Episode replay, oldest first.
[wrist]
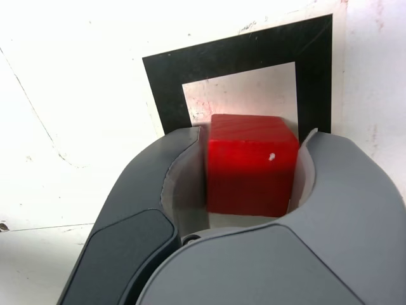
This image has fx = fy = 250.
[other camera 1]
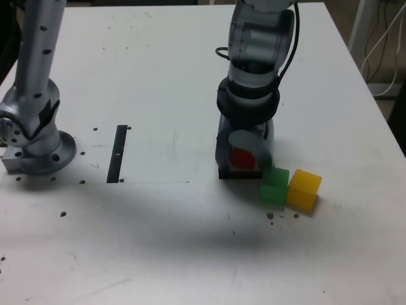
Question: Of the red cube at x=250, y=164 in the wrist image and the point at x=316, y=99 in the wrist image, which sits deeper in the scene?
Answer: the point at x=316, y=99 in the wrist image

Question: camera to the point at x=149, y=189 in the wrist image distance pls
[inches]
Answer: about 3.3 in

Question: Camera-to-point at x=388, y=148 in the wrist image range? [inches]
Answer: about 5.7 in

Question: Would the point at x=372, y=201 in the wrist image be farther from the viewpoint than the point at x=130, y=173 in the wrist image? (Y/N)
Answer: N

